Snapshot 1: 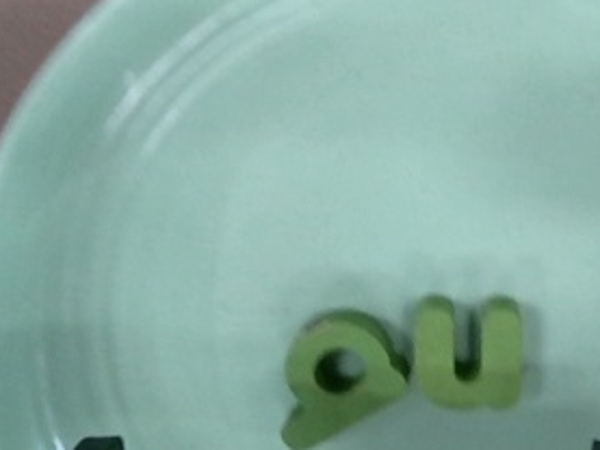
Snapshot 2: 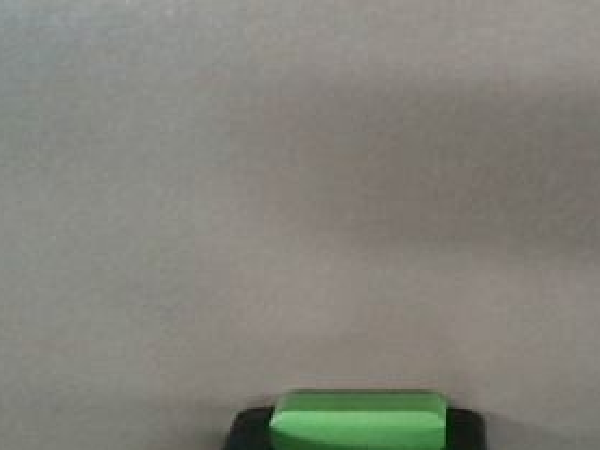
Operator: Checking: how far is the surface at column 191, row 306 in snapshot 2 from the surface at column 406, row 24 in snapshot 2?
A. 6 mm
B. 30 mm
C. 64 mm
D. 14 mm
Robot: C
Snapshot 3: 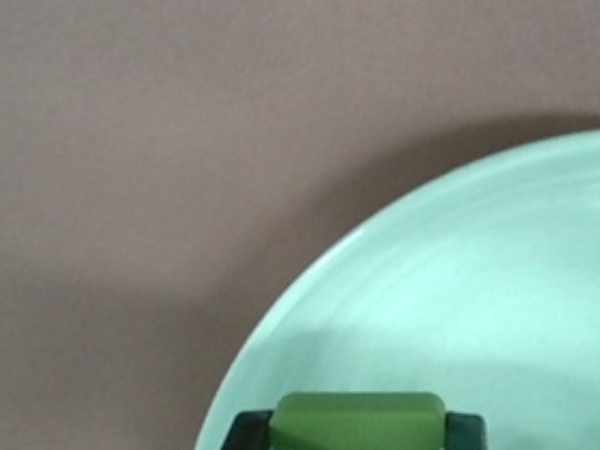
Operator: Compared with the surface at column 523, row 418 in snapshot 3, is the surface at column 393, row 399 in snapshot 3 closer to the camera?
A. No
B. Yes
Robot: B
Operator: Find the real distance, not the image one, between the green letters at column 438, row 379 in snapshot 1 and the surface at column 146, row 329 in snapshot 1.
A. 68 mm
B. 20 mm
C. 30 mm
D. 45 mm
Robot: A
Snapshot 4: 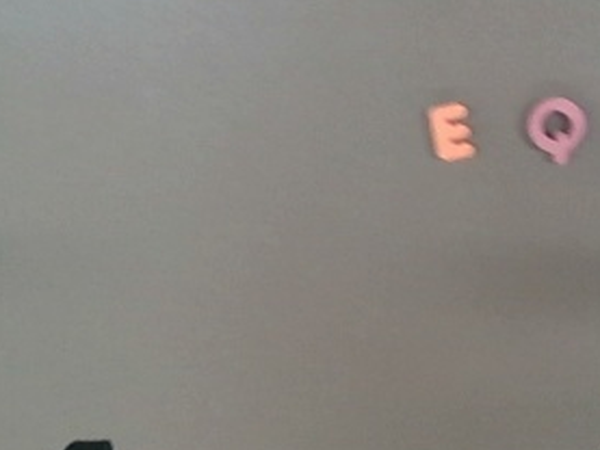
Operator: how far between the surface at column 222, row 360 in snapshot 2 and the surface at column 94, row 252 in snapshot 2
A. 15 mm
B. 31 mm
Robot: B
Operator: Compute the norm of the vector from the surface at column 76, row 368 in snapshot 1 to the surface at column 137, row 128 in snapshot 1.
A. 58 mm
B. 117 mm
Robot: A
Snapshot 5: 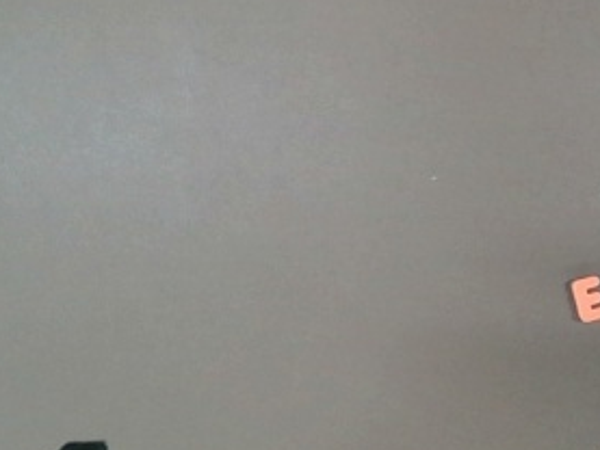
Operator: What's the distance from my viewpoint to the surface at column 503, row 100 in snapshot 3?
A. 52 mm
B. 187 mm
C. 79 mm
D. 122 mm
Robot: B
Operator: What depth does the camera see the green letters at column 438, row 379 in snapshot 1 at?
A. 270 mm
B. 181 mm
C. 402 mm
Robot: B
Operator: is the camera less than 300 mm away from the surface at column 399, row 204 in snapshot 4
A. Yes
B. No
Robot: B
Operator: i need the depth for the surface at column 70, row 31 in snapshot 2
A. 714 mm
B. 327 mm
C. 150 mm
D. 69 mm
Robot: C
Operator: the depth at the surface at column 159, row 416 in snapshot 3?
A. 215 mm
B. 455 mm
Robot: A
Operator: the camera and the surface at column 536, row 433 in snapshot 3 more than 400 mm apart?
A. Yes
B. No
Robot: B
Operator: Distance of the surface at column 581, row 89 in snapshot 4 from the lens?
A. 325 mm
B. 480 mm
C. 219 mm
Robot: B
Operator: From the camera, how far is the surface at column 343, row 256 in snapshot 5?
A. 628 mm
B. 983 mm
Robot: A
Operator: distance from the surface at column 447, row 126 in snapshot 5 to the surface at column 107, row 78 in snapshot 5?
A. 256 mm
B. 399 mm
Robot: A
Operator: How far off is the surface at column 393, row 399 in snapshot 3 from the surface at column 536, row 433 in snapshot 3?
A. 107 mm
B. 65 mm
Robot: B
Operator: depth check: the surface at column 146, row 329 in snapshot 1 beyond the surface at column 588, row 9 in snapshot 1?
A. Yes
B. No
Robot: A
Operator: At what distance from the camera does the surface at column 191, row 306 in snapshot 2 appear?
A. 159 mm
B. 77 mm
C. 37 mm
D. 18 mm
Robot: A
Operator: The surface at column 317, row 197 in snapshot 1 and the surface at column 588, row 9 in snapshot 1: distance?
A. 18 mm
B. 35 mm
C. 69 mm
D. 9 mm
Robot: C
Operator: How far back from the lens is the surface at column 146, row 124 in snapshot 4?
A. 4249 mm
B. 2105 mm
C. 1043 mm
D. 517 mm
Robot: D
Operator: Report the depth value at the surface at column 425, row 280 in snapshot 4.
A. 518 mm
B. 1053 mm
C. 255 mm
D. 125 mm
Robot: A
